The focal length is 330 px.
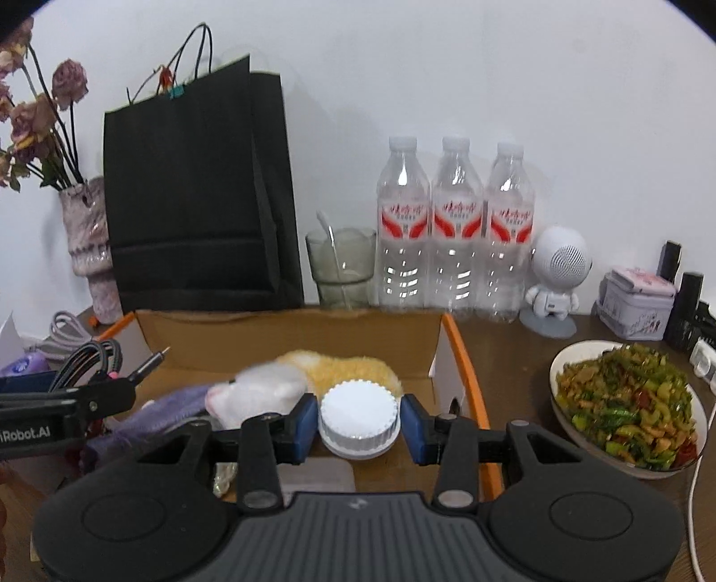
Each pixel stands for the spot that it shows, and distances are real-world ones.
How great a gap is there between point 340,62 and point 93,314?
0.60m

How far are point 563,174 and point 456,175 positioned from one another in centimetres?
16.0

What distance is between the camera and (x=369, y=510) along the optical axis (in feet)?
0.17

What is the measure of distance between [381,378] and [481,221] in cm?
23.7

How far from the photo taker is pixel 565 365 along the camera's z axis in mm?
274

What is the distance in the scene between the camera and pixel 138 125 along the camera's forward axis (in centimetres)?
29.6

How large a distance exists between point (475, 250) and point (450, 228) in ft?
0.14

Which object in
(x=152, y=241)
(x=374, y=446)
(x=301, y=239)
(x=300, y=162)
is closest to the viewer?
(x=374, y=446)

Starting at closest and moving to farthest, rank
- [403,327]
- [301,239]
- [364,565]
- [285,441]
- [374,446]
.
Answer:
[364,565], [285,441], [374,446], [403,327], [301,239]

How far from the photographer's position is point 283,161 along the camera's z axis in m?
0.37

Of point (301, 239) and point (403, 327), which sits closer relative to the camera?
point (403, 327)

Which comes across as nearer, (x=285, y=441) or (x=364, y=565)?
(x=364, y=565)

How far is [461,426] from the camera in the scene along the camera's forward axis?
0.09 metres

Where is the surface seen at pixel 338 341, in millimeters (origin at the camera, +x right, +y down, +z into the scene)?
(-18, 17, 294)

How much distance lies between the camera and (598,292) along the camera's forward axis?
41.1 cm

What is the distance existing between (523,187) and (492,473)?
1.080ft

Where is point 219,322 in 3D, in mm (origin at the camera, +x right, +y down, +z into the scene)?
(-134, 0, 301)

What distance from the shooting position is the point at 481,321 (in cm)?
41.7

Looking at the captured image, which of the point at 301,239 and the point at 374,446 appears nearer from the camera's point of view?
the point at 374,446

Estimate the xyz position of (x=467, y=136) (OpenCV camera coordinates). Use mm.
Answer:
(135, -230, 352)

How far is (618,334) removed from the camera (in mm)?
358

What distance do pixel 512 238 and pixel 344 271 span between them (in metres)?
0.21

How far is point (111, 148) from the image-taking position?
30.4 centimetres
